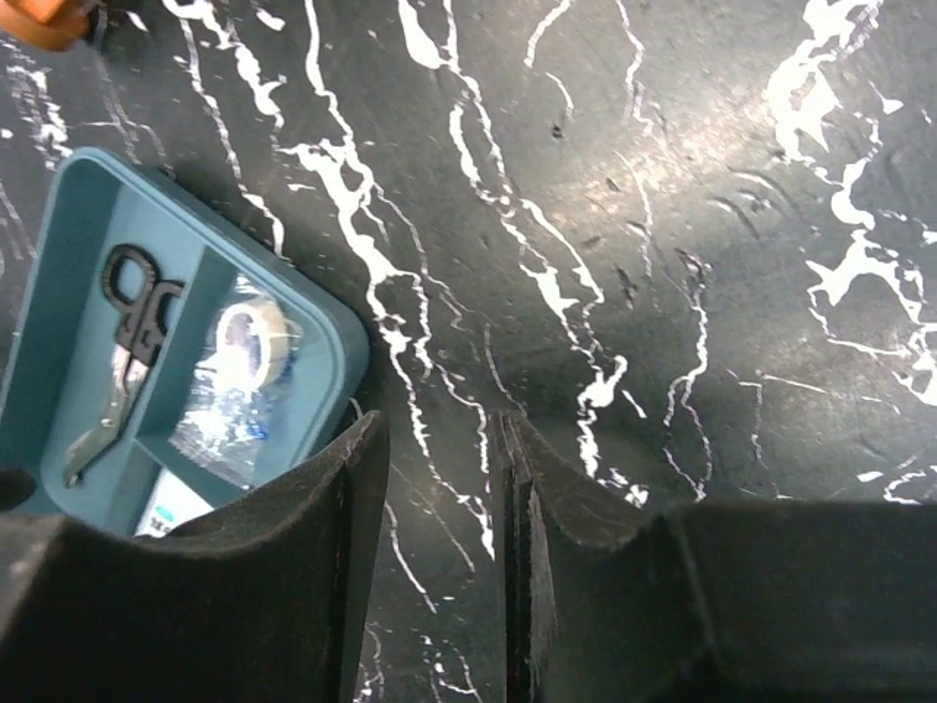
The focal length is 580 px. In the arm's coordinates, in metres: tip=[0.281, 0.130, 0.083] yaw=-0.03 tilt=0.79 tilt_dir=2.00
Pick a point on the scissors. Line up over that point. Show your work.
Scissors: pixel (141, 328)
Spot straight below the gripper: (518, 370)
Offset right in the image ≈ -0.182 m
Offset up in the image ≈ 0.007 m
Image right, in the arm's axes = (cos(yaw), sin(yaw)) = (cos(-0.03), sin(-0.03)) = (1.000, -0.030)
Image up, in the arm's axes = (-sin(yaw), cos(yaw)) = (0.030, 1.000)
Move = offset right · image right + offset up · image up = -0.182 · (1.000, -0.030) + 0.007 · (0.030, 1.000) = (-0.182, 0.012) m
New position = tip + move = (0.281, 0.130) + (-0.182, 0.012) = (0.099, 0.142) m
Length of the move = √((-0.182)² + 0.012²) = 0.182 m
Lined up before the move (within 0.02 m)? 0.182 ≥ 0.02, so no
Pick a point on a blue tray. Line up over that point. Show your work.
Blue tray: pixel (106, 204)
Spot straight below the gripper: (518, 370)
Offset right in the image ≈ -0.191 m
Offset up in the image ≈ 0.063 m
Image right, in the arm's axes = (cos(yaw), sin(yaw)) = (cos(-0.03), sin(-0.03)) = (1.000, -0.030)
Image up, in the arm's axes = (-sin(yaw), cos(yaw)) = (0.030, 1.000)
Move = offset right · image right + offset up · image up = -0.191 · (1.000, -0.030) + 0.063 · (0.030, 1.000) = (-0.189, 0.069) m
New position = tip + move = (0.281, 0.130) + (-0.189, 0.069) = (0.092, 0.199) m
Length of the move = √((-0.189)² + 0.069²) = 0.201 m
Lined up before the move (within 0.02 m)? 0.201 ≥ 0.02, so no
